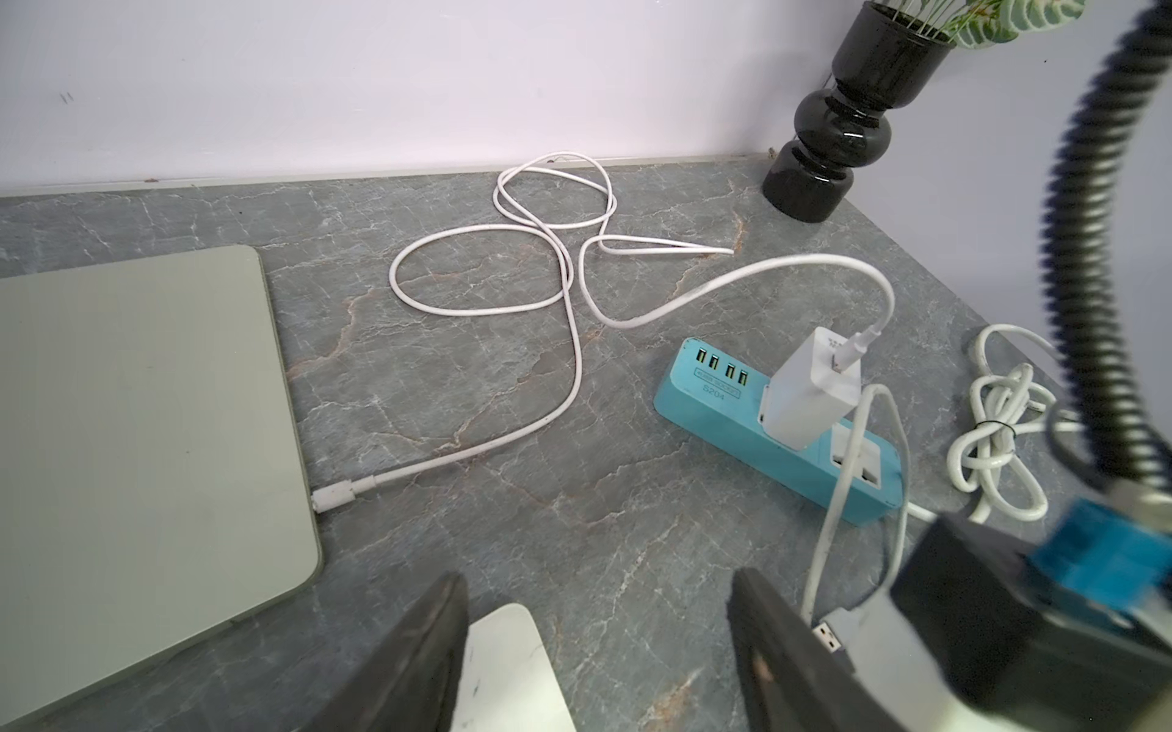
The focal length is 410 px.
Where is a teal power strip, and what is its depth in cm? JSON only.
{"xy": [718, 404], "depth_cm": 26.2}
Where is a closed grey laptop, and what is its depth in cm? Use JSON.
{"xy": [140, 443], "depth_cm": 19.3}
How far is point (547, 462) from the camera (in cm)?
24.6
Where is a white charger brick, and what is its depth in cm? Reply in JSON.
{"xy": [806, 394], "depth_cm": 23.4}
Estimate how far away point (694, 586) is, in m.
0.225
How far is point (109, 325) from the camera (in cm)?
22.0
